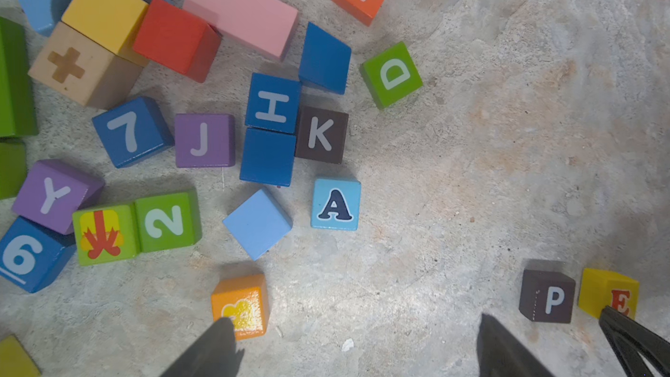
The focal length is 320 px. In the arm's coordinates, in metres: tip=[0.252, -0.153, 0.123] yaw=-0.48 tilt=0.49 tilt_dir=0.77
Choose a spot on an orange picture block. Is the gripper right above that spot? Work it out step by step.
Orange picture block: at (240, 309)
Going straight down, the gripper lands at: (332, 228)
Offset right in the picture: about -0.054 m
Offset up in the picture: about -0.036 m
Picture right, in the arm's axes = (cos(yaw), sin(yaw)) = (cos(-0.48), sin(-0.48)) = (0.887, -0.462)
Picture up, in the arm's axes = (-sin(yaw), cos(yaw)) = (0.462, 0.887)
Move = offset right * picture right + offset up * picture up = -0.054 * (0.887, -0.462) + (-0.036) * (0.462, 0.887) = (-0.065, -0.007) m
Target = tip + move = (0.252, -0.153) + (-0.065, -0.007) = (0.187, -0.160) m
Distance to move = sqrt((-0.065)^2 + (-0.007)^2) = 0.065 m
Lined up (within 0.02 m)? 0.065 >= 0.02, so no
